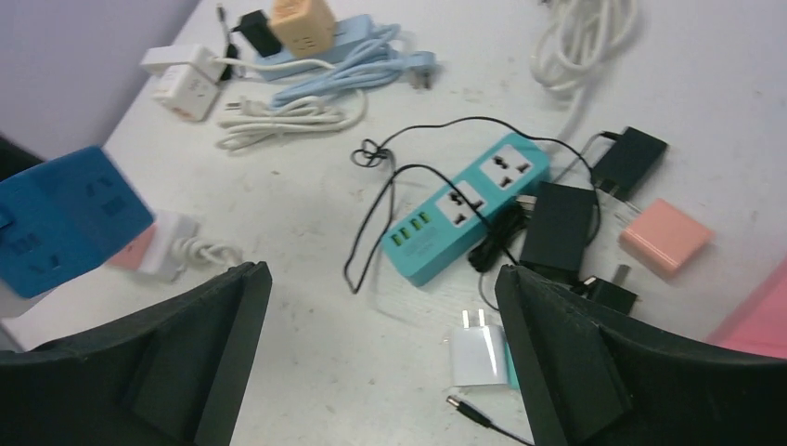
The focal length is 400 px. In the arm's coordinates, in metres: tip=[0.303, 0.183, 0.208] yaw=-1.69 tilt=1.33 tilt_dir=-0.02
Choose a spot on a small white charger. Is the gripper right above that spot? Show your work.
Small white charger: at (477, 353)
Where the gripper would land: (478, 341)
Error right in the image: about -0.001 m
Error up in the image: about -0.009 m
Image right, in the arm's axes = (cos(yaw), sin(yaw)) = (cos(-1.69), sin(-1.69)) = (-0.119, -0.993)
Image up, in the arm's axes = (-sin(yaw), cos(yaw)) = (0.993, -0.119)
Move = error right * image right + error up * image up = -0.001 * (-0.119, -0.993) + (-0.009) * (0.993, -0.119) = (-0.009, 0.002) m
Target = tip + move = (0.303, 0.183) + (-0.009, 0.002) = (0.294, 0.185) m
Distance to move = sqrt((-0.009)^2 + 0.002^2) = 0.009 m
Lined up (within 0.02 m)? 0.009 < 0.02, so yes
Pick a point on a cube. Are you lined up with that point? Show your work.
Cube: at (66, 218)
Where the gripper would land: (478, 341)
Error right in the image: about -0.170 m
Error up in the image: about 0.044 m
Image right, in the arm's axes = (cos(yaw), sin(yaw)) = (cos(-1.69), sin(-1.69)) = (-0.119, -0.993)
Image up, in the arm's axes = (-sin(yaw), cos(yaw)) = (0.993, -0.119)
Move = error right * image right + error up * image up = -0.170 * (-0.119, -0.993) + 0.044 * (0.993, -0.119) = (0.064, 0.164) m
Target = tip + move = (0.303, 0.183) + (0.064, 0.164) = (0.367, 0.347) m
Distance to move = sqrt(0.064^2 + 0.164^2) = 0.176 m
Lined up (within 0.02 m)? 0.176 >= 0.02, so no
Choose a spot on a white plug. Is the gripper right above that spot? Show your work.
White plug: at (168, 242)
Where the gripper would land: (478, 341)
Error right in the image: about -0.350 m
Error up in the image: about 0.133 m
Image right, in the arm's axes = (cos(yaw), sin(yaw)) = (cos(-1.69), sin(-1.69)) = (-0.119, -0.993)
Image up, in the arm's axes = (-sin(yaw), cos(yaw)) = (0.993, -0.119)
Move = error right * image right + error up * image up = -0.350 * (-0.119, -0.993) + 0.133 * (0.993, -0.119) = (0.174, 0.332) m
Target = tip + move = (0.303, 0.183) + (0.174, 0.332) = (0.477, 0.515) m
Distance to move = sqrt(0.174^2 + 0.332^2) = 0.375 m
Lined up (within 0.02 m)? 0.375 >= 0.02, so no
